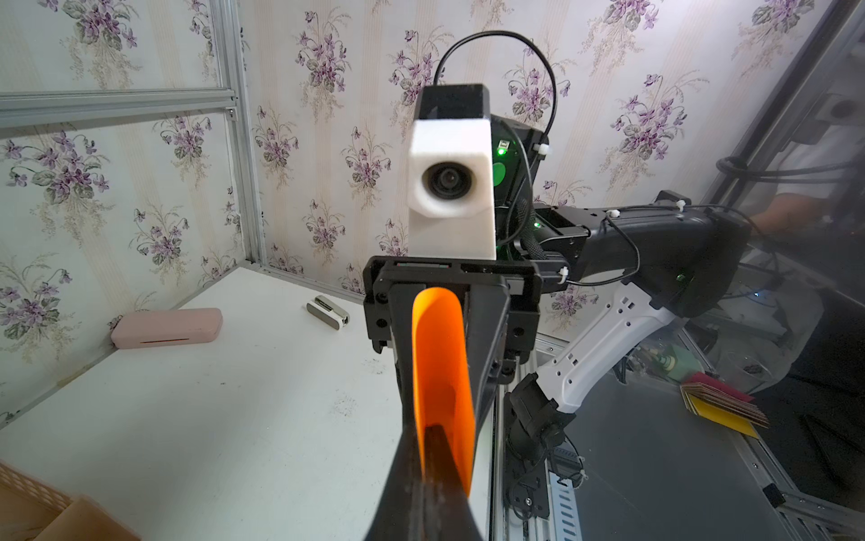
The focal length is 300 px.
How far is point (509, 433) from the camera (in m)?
0.550
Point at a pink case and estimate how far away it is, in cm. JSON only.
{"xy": [166, 327], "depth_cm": 58.4}
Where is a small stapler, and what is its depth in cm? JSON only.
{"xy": [328, 311], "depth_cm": 70.5}
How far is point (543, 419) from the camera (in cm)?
47.3
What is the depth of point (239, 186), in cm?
79.0
